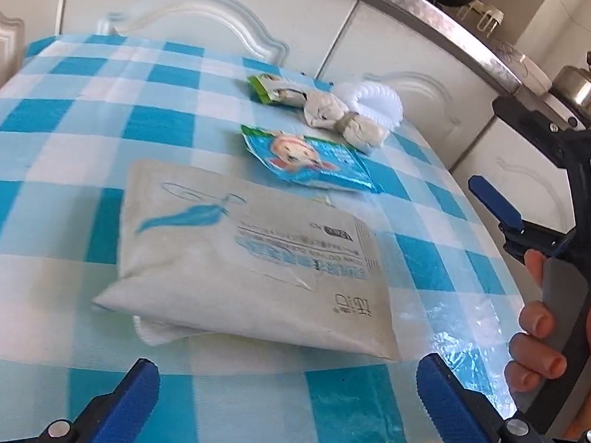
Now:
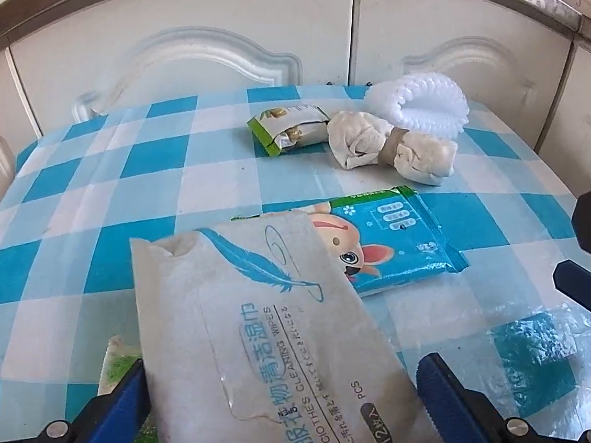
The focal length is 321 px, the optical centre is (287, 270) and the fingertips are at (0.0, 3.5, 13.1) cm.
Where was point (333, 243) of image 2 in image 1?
[304, 154]
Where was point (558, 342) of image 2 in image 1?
[443, 264]
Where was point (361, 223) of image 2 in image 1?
[321, 151]
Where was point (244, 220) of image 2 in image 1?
[248, 129]
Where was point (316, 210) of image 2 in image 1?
[294, 136]
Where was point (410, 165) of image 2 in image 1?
[355, 134]
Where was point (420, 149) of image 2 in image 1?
[364, 126]
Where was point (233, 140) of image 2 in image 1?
[234, 86]
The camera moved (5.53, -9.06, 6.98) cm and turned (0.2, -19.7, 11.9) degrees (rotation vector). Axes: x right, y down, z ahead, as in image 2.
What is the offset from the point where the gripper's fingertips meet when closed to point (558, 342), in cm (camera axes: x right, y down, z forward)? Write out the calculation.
In image 1: (443, 264)
Lens distortion: too large to triangulate
Estimated depth ≈ 14.3 cm
Right of the camera ≈ 16.9 cm
Down from the camera ≈ 4.5 cm
Offset = (right, down, depth) - fingertips = (16.9, 4.5, 14.3) - (0.0, 3.5, 13.1) = (16.9, 1.0, 1.2) cm
Between the fingers? no
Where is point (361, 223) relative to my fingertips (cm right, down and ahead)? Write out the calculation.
In image 1: (321, 151)
Lens distortion: too large to triangulate
Estimated depth ≈ 17.8 cm
Right of the camera = (x - centre x) · depth / focal length = (361 - 287) · 17.8 / 321 = 4.1 cm
Down from the camera = (y - centre y) · depth / focal length = (223 - 270) · 17.8 / 321 = -2.6 cm
Offset = (right, down, depth) - fingertips = (4.1, -2.6, 17.8) - (0.0, 3.5, 13.1) = (4.1, -6.1, 4.7) cm
Between the fingers? no
